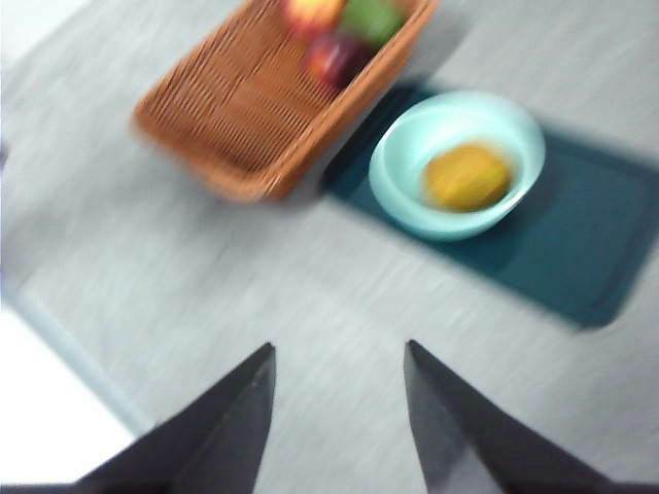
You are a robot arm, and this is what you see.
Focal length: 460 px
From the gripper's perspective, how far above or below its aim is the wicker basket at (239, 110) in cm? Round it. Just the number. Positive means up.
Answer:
3
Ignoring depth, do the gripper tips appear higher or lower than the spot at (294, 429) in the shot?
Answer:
higher
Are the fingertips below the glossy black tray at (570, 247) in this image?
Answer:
yes
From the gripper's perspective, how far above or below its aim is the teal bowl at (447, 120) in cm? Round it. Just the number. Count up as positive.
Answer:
3
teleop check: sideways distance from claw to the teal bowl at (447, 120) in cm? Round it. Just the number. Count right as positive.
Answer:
9
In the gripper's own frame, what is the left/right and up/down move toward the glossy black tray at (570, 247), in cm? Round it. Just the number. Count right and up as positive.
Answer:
[18, -6]
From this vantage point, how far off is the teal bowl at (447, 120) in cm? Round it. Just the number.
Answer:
40
